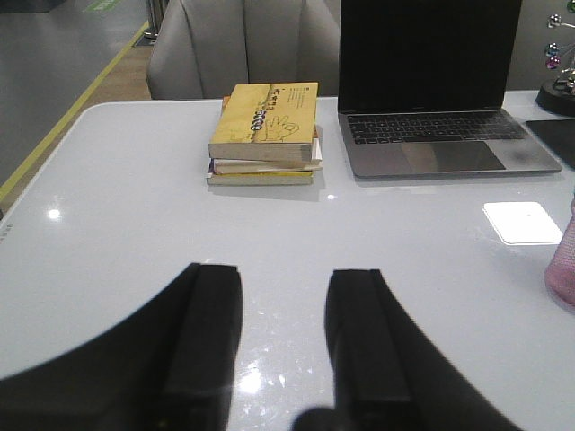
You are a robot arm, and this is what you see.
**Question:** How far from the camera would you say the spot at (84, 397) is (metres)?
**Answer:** 0.061 m

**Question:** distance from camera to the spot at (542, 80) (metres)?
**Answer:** 1.023 m

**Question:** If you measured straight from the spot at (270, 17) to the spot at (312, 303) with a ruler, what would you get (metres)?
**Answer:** 0.831 m

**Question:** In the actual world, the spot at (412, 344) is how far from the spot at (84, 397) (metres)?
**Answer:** 0.057 m

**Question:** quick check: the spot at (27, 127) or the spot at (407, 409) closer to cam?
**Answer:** the spot at (407, 409)

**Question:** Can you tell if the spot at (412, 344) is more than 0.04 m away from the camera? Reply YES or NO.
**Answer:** YES

